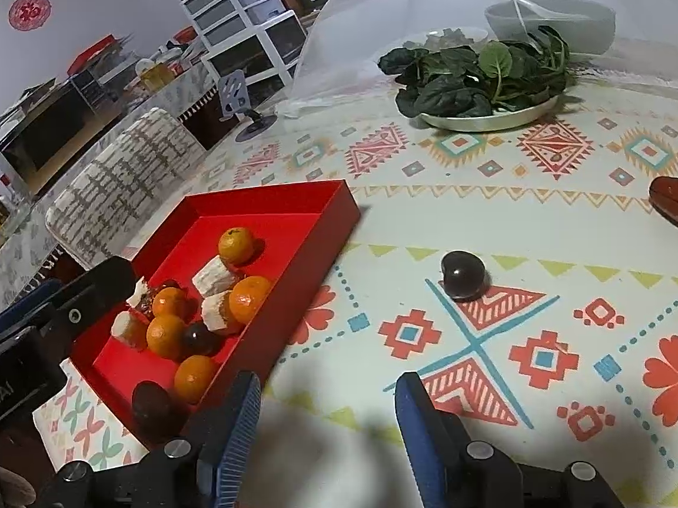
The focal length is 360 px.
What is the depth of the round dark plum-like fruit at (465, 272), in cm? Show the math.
Physical span: about 2.8 cm
Edge pixels: (465, 251), (465, 302)
Span in the image = 302 - 251 = 51 px
Depth = focal length * physical span / span in the image = 360 * 2.8 / 51 = 19.8 cm
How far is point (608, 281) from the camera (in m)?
0.16
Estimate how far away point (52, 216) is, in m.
0.57
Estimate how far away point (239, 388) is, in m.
0.11
